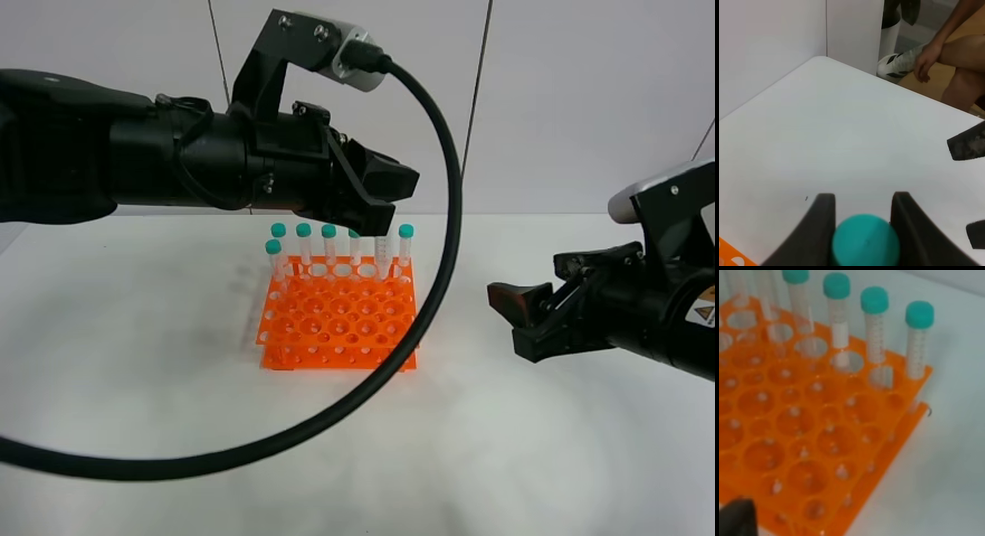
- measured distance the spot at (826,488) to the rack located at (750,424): 75 millimeters
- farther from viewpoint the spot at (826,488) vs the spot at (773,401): the spot at (773,401)
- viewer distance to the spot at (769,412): 346 millimeters
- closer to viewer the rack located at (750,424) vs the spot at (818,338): the rack located at (750,424)
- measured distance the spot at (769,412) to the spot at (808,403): 28 millimeters
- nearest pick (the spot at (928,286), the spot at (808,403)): the spot at (808,403)
